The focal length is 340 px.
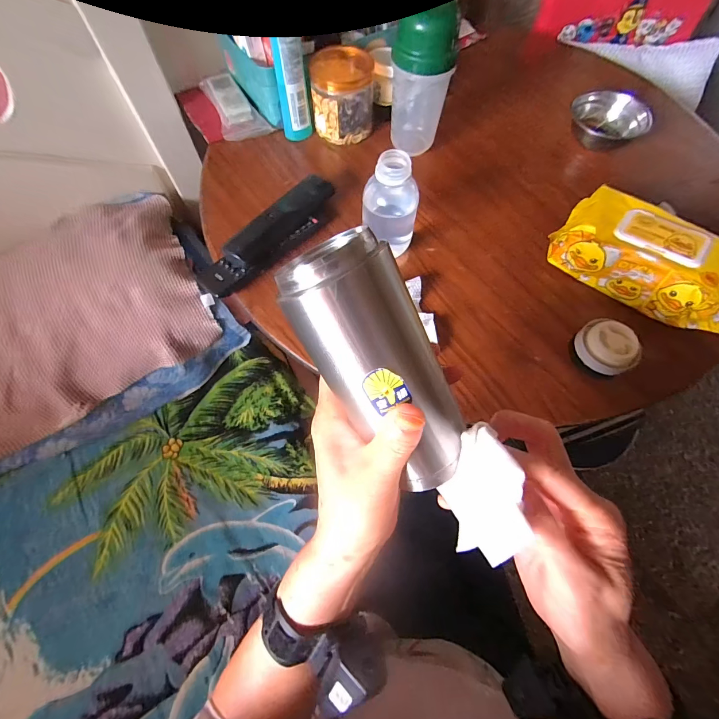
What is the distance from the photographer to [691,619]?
2.979ft

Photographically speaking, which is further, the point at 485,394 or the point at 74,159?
the point at 74,159

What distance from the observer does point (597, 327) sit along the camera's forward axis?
40.1cm

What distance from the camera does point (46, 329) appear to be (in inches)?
22.12

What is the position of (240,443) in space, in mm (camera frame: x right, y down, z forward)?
(-225, 158, 652)

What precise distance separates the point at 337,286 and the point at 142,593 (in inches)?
26.10

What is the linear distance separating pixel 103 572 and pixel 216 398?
326 mm

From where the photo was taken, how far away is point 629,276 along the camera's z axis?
0.433 meters

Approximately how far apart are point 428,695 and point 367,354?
12.61 inches

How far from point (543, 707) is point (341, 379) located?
0.890ft

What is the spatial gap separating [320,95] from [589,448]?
82.4cm

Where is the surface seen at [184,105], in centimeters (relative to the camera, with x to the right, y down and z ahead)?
(-30.8, -44.7, 60.6)

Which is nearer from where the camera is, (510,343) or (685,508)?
(510,343)

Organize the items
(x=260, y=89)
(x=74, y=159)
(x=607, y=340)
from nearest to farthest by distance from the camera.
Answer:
1. (x=607, y=340)
2. (x=260, y=89)
3. (x=74, y=159)

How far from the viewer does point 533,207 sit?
0.539m

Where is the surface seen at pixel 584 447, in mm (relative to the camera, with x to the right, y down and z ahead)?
(472, 184, 722)

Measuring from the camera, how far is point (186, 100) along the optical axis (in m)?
0.608

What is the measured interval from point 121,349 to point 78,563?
358mm

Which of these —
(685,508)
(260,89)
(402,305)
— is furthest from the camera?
(685,508)

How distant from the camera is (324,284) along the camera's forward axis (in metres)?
0.173

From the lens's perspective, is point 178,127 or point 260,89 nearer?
point 260,89

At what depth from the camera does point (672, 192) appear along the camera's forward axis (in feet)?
1.781

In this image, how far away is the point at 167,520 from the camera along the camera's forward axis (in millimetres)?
603
